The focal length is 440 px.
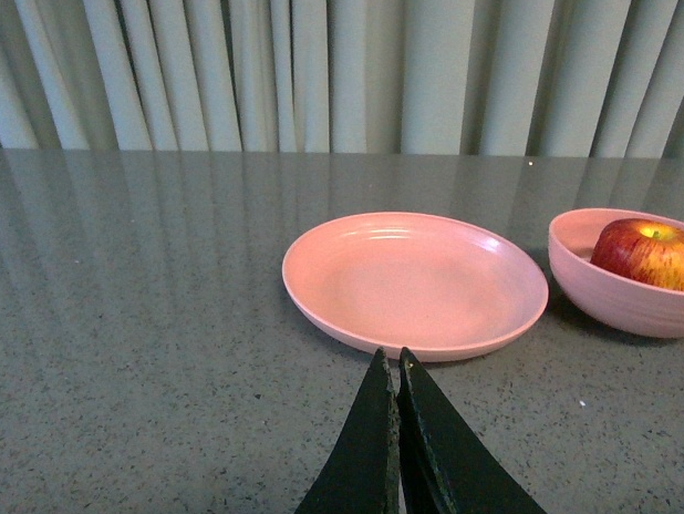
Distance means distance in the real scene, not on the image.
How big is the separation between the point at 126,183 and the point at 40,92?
268 mm

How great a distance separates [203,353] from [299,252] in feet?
0.367

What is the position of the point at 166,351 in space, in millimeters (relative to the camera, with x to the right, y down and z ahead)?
(-115, 62, 288)

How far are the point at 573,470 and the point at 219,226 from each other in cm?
37.1

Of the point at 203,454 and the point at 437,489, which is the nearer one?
the point at 437,489

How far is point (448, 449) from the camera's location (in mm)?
68

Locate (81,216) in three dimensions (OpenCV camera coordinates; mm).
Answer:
(-283, -44, 478)

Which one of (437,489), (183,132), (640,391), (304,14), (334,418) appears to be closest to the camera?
(437,489)

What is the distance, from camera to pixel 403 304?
0.333 meters

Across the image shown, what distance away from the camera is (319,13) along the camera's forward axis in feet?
1.986

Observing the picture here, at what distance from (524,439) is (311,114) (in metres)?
0.563

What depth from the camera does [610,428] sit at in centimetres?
24.0

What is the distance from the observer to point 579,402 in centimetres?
25.6

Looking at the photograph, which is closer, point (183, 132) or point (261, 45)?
point (261, 45)

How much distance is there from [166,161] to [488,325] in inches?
20.87

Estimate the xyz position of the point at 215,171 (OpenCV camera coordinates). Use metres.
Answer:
(-0.176, -0.119, 0.614)

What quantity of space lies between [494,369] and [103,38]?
26.28 inches

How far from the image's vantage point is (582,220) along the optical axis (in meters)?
0.365

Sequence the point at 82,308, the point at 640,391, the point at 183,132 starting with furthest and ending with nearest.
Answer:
1. the point at 183,132
2. the point at 82,308
3. the point at 640,391

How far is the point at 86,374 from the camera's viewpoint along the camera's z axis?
268mm

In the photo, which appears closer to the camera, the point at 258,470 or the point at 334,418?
the point at 258,470

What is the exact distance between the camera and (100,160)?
648 mm

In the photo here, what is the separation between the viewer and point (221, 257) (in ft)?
1.313
